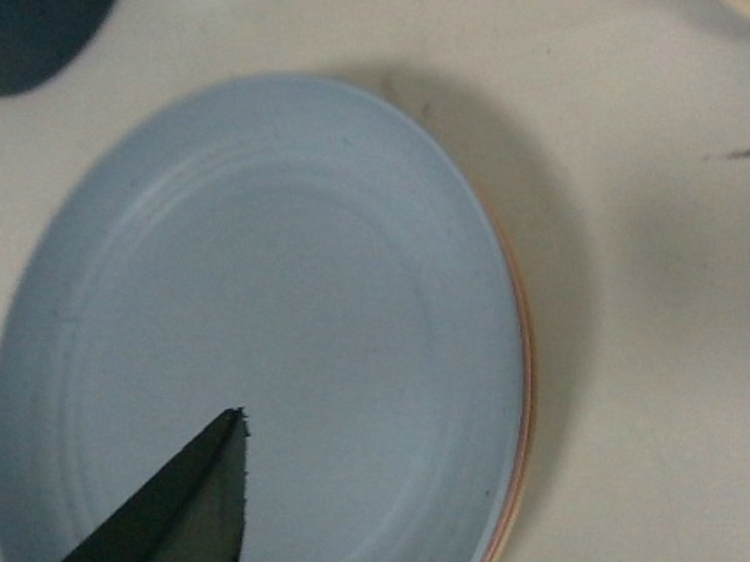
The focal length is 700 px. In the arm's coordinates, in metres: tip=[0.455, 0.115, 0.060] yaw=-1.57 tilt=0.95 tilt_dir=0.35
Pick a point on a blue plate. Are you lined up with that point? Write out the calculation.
Blue plate: pixel (277, 251)
Going straight down, the gripper lands at: (628, 468)
Error right in the image ≈ -0.131 m
Error up in the image ≈ 0.087 m
Image right, in the arm's axes = (cos(yaw), sin(yaw)) = (cos(-1.57), sin(-1.57)) = (0.001, -1.000)
Image up, in the arm's axes = (-sin(yaw), cos(yaw)) = (1.000, 0.001)
Move = error right × image right + error up × image up = -0.131 × (0.001, -1.000) + 0.087 × (1.000, 0.001) = (0.087, 0.131) m
Target = tip + move = (0.455, 0.115) + (0.087, 0.131) = (0.542, 0.246) m
Length of the move = √(0.087² + 0.131²) = 0.157 m
Lined up (within 0.02 m)? 0.157 ≥ 0.02, so no
